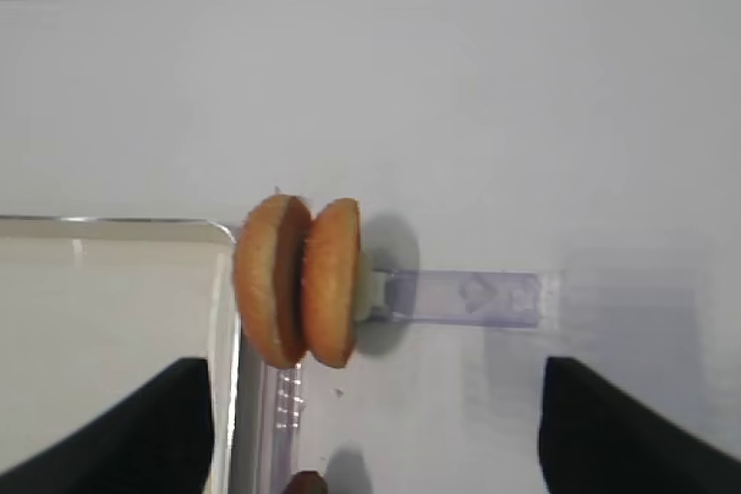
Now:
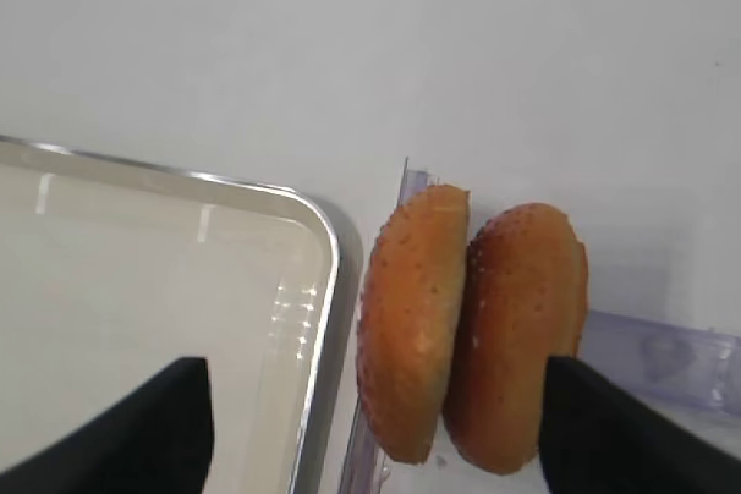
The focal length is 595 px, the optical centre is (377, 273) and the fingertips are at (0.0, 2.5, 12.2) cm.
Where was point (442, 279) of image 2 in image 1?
[262, 242]
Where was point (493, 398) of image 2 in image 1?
[313, 310]
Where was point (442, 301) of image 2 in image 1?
[262, 254]
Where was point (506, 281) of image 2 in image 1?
[314, 243]
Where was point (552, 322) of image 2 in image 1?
[336, 260]
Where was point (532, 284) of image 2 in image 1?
[326, 241]
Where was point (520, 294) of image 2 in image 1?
[320, 248]
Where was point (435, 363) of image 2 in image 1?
[263, 288]
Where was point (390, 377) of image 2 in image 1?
[244, 303]
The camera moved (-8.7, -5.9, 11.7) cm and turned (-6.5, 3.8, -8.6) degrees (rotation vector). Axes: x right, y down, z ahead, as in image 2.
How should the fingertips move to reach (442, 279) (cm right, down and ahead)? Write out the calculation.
Match in image 1: (262, 242)
Lens distortion: small
Corrected for the turn = (262, 242) rotated by (6.5, -3.8, 8.6) degrees = (230, 152)
Disparity in x = 230 - 442 = -212 px
Pixels from centre = 230 - 377 = -147 px
Depth = (focal length · move right - pixels from centre · move ahead) / disparity = (595 · (-8.7) - (-147) · 11.7) / (-212) = (-5176.5 - (-1719.9)) / (-212) = -3456.6 / (-212) = 16.3 cm
Right of the camera = (x - centre x) · depth / focal length = (442 - 377) · 16.3 / 595 = 1.8 cm
Down from the camera = (y - centre y) · depth / focal length = (279 - 273) · 16.3 / 595 = 0.2 cm
Offset = (right, down, depth) - fingertips = (1.8, 0.2, 16.3) - (0.0, 2.5, 12.2) = (1.8, -2.3, 4.1) cm
Is that point where the fingertips would close? no
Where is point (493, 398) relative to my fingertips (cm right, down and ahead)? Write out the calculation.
Match in image 1: (313, 310)
Lens distortion: small
Corrected for the turn = (313, 310) rotated by (6.5, -3.8, 8.6) degrees = (273, 230)
Disparity in x = 273 - 493 = -220 px
Pixels from centre = 273 - 377 = -104 px
Depth = (focal length · move right - pixels from centre · move ahead) / disparity = (595 · (-8.7) - (-104) · 11.7) / (-220) = (-5176.5 - (-1216.8)) / (-220) = -3959.7 / (-220) = 18.0 cm
Right of the camera = (x - centre x) · depth / focal length = (493 - 377) · 18.0 / 595 = 3.5 cm
Down from the camera = (y - centre y) · depth / focal length = (398 - 273) · 18.0 / 595 = 3.8 cm
Offset = (right, down, depth) - fingertips = (3.5, 3.8, 18.0) - (0.0, 2.5, 12.2) = (3.5, 1.3, 5.8) cm
Is that point where the fingertips would close? no
